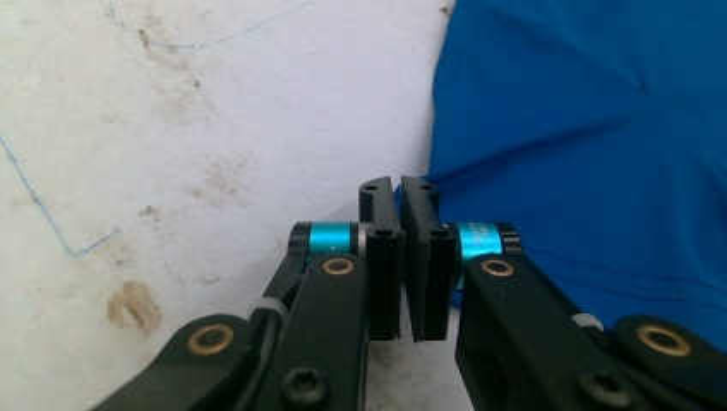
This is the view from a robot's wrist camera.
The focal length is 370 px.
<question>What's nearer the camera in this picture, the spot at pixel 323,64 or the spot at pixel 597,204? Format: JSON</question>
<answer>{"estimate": "spot at pixel 597,204"}</answer>
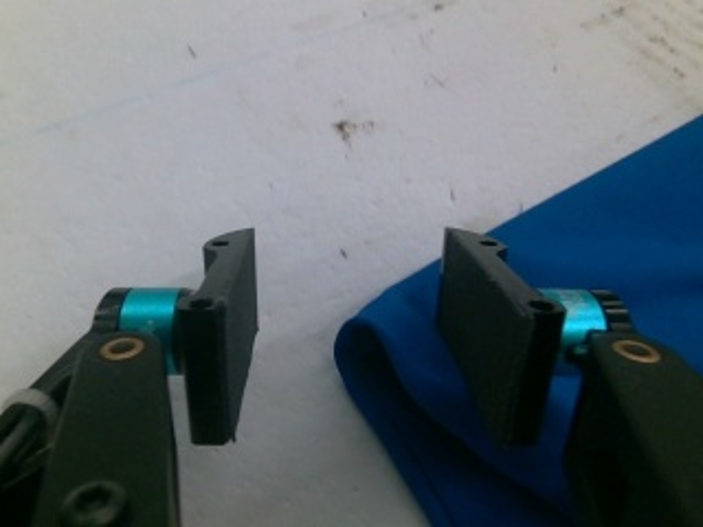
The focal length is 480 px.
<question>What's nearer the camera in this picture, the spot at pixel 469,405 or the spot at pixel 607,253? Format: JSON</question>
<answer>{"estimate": "spot at pixel 469,405"}</answer>
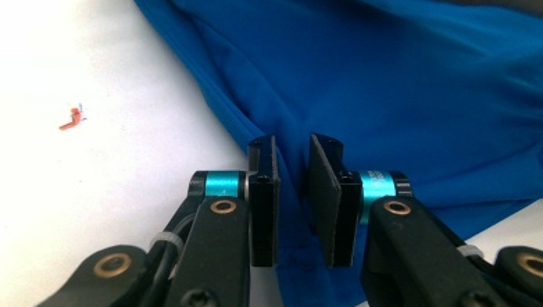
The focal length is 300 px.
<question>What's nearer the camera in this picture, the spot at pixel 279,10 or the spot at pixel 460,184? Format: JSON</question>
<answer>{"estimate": "spot at pixel 460,184"}</answer>
